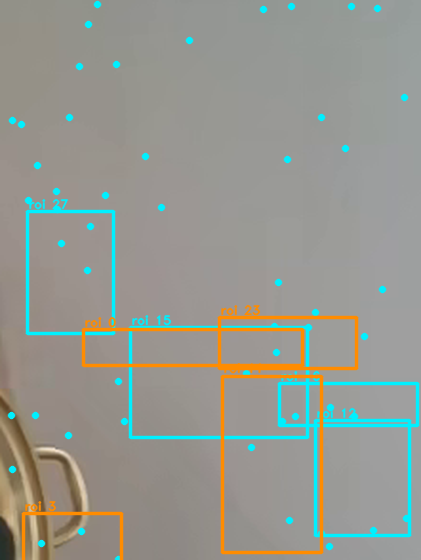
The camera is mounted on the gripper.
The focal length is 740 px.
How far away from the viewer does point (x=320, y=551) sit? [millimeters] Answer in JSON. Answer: {"answer_mm": 432}
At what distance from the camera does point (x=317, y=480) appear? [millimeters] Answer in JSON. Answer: {"answer_mm": 436}
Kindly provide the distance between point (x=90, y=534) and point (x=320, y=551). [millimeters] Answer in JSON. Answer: {"answer_mm": 152}
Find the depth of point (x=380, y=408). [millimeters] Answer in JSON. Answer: {"answer_mm": 431}
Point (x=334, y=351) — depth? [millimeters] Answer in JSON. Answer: {"answer_mm": 442}
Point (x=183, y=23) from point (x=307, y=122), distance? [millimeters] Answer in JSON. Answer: {"answer_mm": 103}
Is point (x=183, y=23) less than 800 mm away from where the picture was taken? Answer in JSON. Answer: {"answer": true}
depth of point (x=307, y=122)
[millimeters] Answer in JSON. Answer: {"answer_mm": 460}
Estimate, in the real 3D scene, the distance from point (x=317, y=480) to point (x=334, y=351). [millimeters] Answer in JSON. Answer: {"answer_mm": 78}
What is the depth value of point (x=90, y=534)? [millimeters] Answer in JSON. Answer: {"answer_mm": 472}
